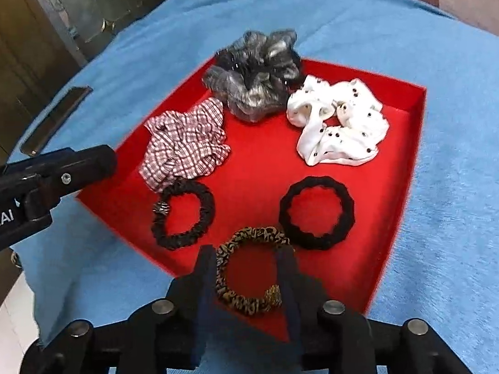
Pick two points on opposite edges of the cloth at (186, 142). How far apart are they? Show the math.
True size ≈ 7.3 cm
Opposite edges: (143, 158), (223, 130)
Size in the image = sqrt((223 - 143)^2 + (158 - 130)^2) = 85 px
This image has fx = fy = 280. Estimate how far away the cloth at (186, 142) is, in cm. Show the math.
Distance = focal length * true size / size in the image = 280 * 7.3 / 85 = 24.0 cm
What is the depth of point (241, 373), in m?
0.14
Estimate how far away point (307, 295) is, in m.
0.08
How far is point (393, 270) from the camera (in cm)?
16.0
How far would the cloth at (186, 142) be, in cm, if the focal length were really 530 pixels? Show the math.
Distance = focal length * true size / size in the image = 530 * 7.3 / 85 = 45.5 cm
